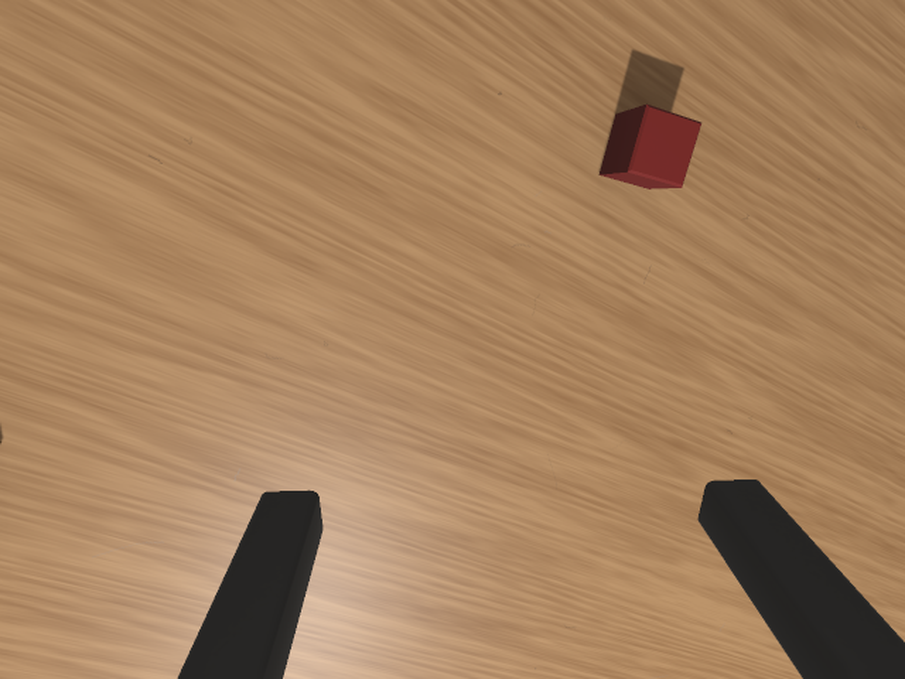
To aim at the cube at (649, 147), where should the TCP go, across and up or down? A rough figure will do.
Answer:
right by 8 cm, up by 6 cm
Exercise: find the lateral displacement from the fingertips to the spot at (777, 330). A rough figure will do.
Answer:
right by 18 cm
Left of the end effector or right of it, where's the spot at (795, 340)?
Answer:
right
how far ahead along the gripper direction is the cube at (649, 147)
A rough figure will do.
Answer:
16 cm
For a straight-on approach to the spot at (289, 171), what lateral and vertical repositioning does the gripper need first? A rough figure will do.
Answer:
left by 8 cm, up by 5 cm
